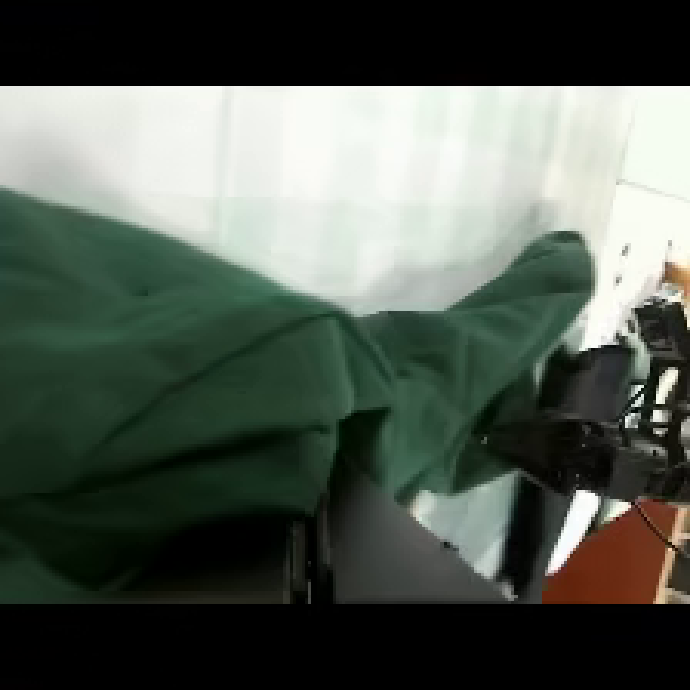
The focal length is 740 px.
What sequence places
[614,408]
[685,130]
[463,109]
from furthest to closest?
[685,130], [614,408], [463,109]

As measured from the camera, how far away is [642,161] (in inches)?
36.07

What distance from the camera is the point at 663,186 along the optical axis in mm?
1089

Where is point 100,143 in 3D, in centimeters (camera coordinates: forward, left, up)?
(22.2, 6.6, 6.4)

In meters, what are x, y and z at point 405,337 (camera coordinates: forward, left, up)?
(0.415, -0.047, 0.011)

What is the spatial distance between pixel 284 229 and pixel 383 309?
0.112 meters

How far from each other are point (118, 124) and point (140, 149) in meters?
0.011

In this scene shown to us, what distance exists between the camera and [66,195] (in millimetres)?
216

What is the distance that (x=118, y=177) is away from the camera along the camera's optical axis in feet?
0.759

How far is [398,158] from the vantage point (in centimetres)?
38.5

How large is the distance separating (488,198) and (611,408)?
0.410m

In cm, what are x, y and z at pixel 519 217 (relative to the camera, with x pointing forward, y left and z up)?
(57.1, -15.2, 10.8)

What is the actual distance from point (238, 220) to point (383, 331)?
0.140m

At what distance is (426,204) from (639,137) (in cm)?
57.2

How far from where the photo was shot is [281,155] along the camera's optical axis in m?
0.300

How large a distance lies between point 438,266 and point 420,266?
27 mm

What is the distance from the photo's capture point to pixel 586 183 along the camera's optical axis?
723mm

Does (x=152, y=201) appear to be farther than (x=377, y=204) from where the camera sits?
No

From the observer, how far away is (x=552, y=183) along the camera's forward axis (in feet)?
2.057

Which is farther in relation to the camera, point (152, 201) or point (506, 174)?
point (506, 174)

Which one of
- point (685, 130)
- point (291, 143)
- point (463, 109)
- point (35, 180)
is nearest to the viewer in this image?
point (35, 180)

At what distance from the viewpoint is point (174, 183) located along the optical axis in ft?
0.827
